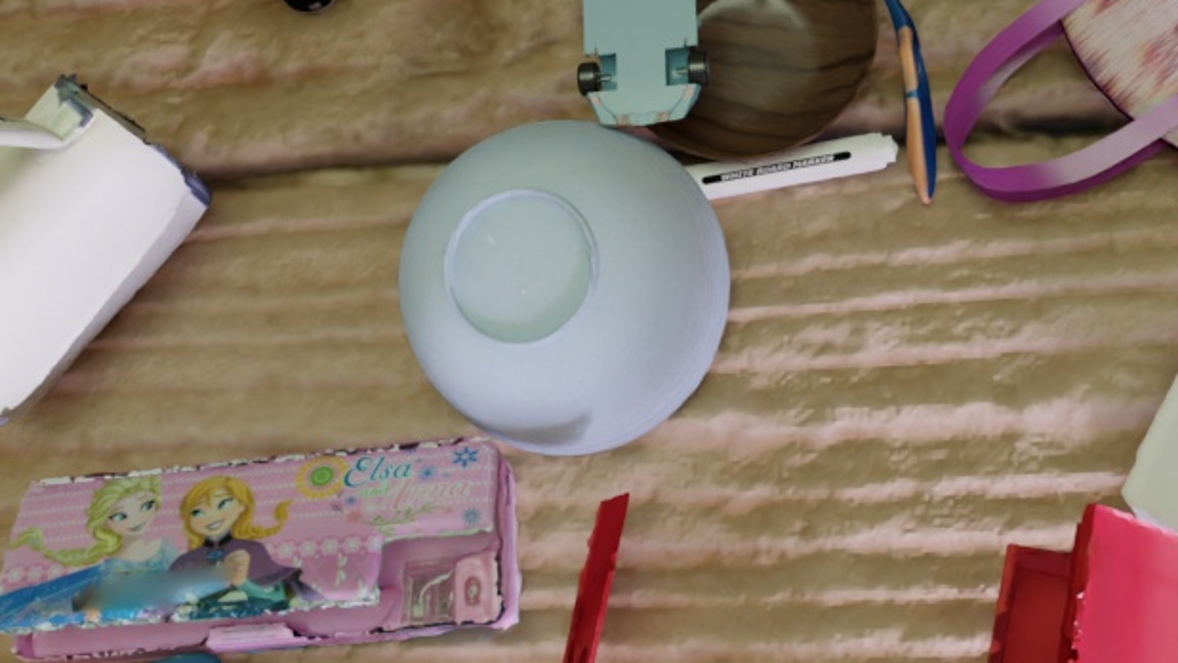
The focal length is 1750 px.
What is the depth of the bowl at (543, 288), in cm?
74.9
